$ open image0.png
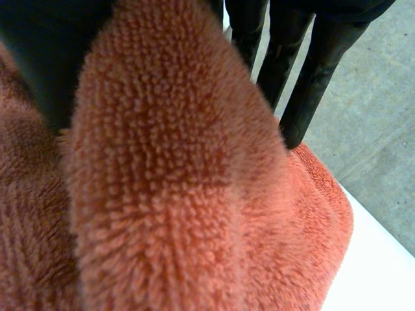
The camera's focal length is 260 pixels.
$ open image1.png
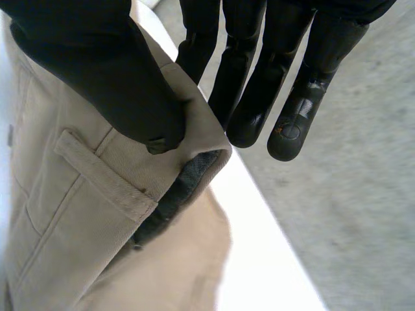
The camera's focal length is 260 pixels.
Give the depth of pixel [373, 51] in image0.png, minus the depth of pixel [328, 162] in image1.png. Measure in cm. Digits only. -9.0
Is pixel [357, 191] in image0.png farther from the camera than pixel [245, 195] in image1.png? No.
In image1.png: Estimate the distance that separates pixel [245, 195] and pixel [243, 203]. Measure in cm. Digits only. 4.4
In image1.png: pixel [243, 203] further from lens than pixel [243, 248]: Yes.
